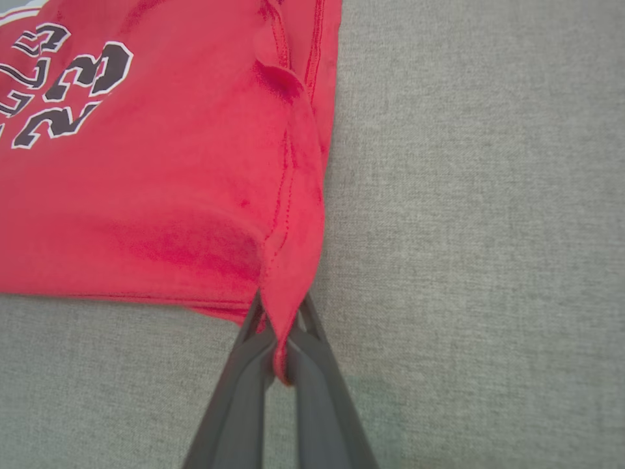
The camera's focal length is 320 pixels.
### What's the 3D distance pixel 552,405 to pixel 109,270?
187 millimetres

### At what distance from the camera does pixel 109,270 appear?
147 millimetres

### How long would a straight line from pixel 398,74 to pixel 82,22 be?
237 millimetres

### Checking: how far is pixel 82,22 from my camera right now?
231 millimetres

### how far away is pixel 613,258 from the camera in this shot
123 millimetres

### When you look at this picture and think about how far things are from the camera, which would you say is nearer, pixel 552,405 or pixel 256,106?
pixel 552,405

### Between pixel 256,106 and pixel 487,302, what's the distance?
139 millimetres

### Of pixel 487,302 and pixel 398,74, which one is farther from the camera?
pixel 398,74

